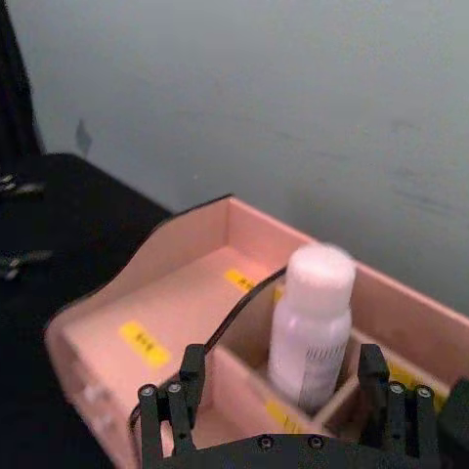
- For a two-finger grasp, how wide is the facial cleanser at pixel (311, 327)?
- 4.3 centimeters.
- Nearer to camera: the facial cleanser at pixel (311, 327), or the tiered storage box at pixel (174, 287)?
- The facial cleanser.
